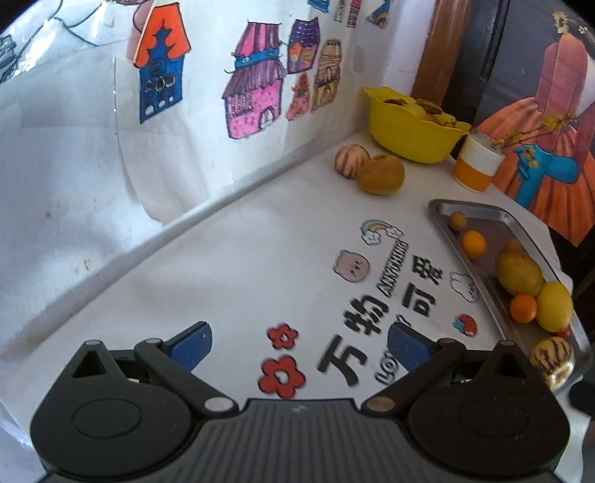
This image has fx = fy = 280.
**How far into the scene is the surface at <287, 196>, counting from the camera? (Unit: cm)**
29.5 centimetres

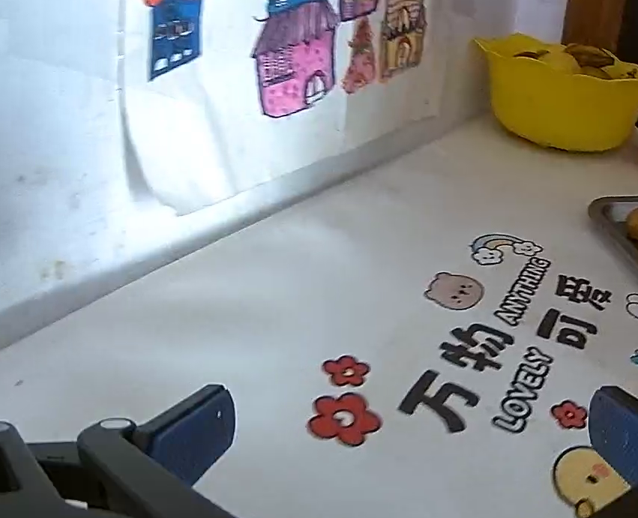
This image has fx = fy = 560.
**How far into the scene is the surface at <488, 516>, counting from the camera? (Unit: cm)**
18.5 centimetres

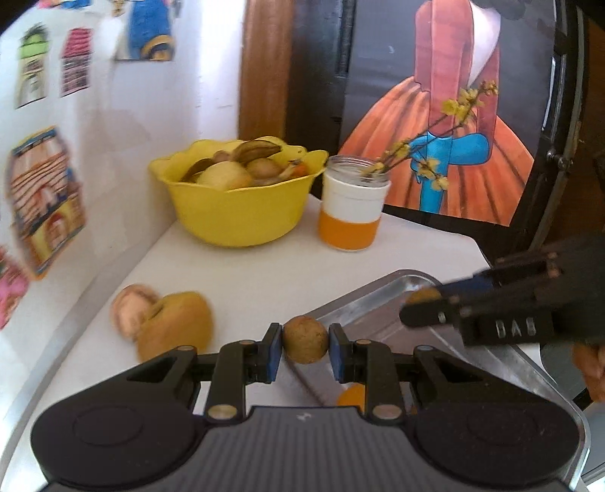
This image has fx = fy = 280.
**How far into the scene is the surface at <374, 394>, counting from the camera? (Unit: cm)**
6.7 centimetres

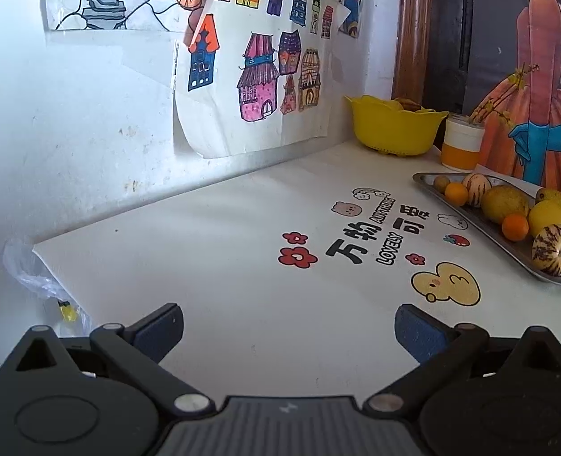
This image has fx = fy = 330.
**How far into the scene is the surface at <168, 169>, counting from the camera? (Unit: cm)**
30.2 centimetres

